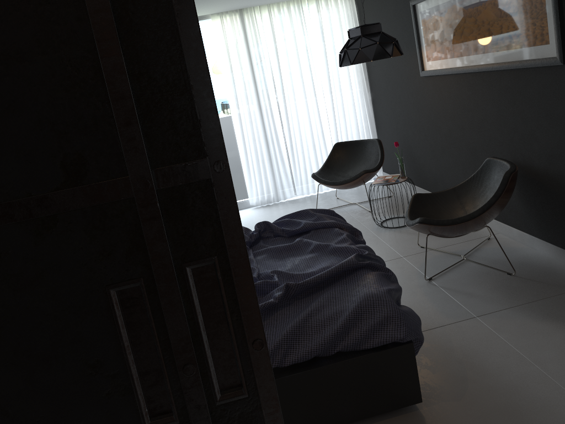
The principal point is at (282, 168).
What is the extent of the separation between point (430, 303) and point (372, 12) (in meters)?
3.79

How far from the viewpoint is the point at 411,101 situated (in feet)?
17.1

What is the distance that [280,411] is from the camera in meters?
0.92

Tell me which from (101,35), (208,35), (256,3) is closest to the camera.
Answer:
(101,35)

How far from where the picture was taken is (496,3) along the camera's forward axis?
3.42 m

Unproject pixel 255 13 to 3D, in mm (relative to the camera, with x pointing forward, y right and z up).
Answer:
(5985, -335, 1902)

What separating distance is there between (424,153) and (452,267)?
72.3 inches

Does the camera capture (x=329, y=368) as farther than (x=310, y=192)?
No

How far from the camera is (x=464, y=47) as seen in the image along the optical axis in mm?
3945

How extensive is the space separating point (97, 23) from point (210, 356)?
23.7 inches

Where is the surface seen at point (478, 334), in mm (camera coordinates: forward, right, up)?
(2687, 1078, -917)

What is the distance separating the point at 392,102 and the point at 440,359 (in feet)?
12.1

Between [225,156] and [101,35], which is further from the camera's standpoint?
[225,156]

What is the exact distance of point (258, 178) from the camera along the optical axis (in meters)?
6.35

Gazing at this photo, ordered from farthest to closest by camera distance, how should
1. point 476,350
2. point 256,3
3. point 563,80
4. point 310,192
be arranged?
1. point 310,192
2. point 256,3
3. point 563,80
4. point 476,350

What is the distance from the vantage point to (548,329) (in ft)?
8.58

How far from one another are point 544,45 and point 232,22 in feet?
12.5

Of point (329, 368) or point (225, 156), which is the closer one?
point (225, 156)

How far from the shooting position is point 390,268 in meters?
3.76

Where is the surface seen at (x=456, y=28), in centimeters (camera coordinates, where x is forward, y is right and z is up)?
(400, 143, 115)

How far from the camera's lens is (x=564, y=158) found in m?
3.09

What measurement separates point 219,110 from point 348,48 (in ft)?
7.89

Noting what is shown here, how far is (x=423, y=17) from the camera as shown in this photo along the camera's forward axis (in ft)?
14.8
